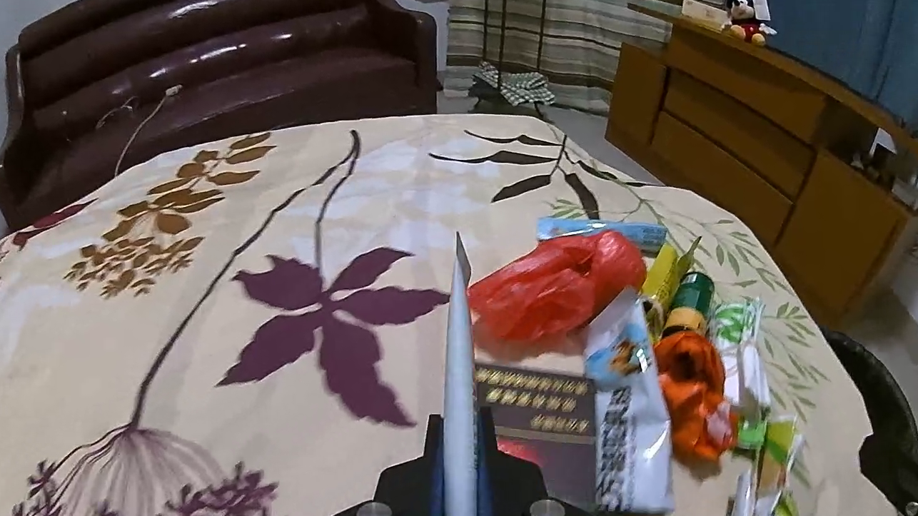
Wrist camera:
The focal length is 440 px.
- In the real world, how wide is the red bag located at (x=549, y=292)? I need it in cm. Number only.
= 4.3
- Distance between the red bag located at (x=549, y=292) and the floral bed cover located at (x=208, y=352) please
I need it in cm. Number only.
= 17.7
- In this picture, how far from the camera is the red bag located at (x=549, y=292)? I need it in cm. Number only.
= 20.0
